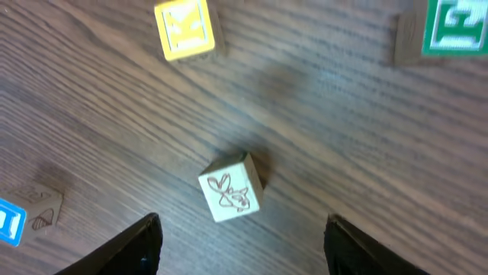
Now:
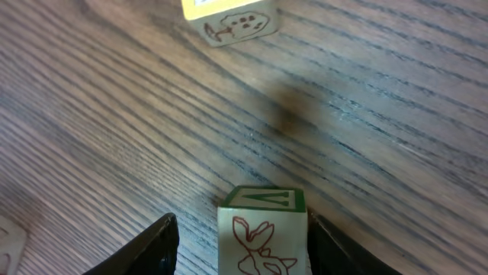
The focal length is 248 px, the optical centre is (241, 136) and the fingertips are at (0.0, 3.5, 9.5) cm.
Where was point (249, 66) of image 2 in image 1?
[209, 79]
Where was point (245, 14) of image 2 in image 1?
[201, 54]
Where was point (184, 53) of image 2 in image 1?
[166, 71]
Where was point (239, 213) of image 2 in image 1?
[209, 175]
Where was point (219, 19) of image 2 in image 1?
[186, 57]
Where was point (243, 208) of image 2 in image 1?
[211, 172]
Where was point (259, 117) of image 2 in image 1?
[217, 112]
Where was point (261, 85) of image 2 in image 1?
[217, 91]
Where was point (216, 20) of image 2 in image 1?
[185, 58]
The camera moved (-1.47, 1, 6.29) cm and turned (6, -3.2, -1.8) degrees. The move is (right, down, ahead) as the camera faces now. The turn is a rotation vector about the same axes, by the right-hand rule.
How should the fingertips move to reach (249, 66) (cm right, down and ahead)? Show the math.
Match in image 1: (209, 79)
Lens distortion: small
Without the rotation = (209, 79) rotated by (-6, 3.2, 1.8) degrees = (225, 105)
Disparity in y = 105 - 66 = 39 px
Pixels from centre = 105 - 136 = -31 px
Depth = (focal length * move down - pixels from centre * move ahead) / disparity = (248 * 1 - (-31) * 6.29) / 39 = (248 - (-194.99)) / 39 = 442.99 / 39 = 11.4 cm
Right of the camera = (x - centre x) * depth / focal length = (249 - 241) * 11.4 / 248 = 0.4 cm
Down from the camera = (y - centre y) * depth / focal length = (66 - 136) * 11.4 / 248 = -3.2 cm
Offset = (right, down, depth) - fingertips = (0.4, -3.2, 11.4) - (0.0, 3.5, 9.5) = (0.4, -6.7, 1.9) cm
Is that point where the fingertips would close? no
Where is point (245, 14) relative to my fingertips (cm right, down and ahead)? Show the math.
Match in image 1: (201, 54)
Lens distortion: small
Without the rotation = (201, 54) rotated by (-6, 3.2, 1.8) degrees = (218, 81)
Disparity in y = 81 - 14 = 67 px
Pixels from centre = 81 - 136 = -55 px
Depth = (focal length * move down - pixels from centre * move ahead) / disparity = (248 * 1 - (-55) * 6.29) / 67 = (248 - (-345.95)) / 67 = 593.95 / 67 = 8.9 cm
Right of the camera = (x - centre x) * depth / focal length = (245 - 241) * 8.9 / 248 = 0.1 cm
Down from the camera = (y - centre y) * depth / focal length = (14 - 136) * 8.9 / 248 = -4.4 cm
Offset = (right, down, depth) - fingertips = (0.1, -4.4, 8.9) - (0.0, 3.5, 9.5) = (0.1, -7.9, -0.6) cm
Is that point where the fingertips would close? no
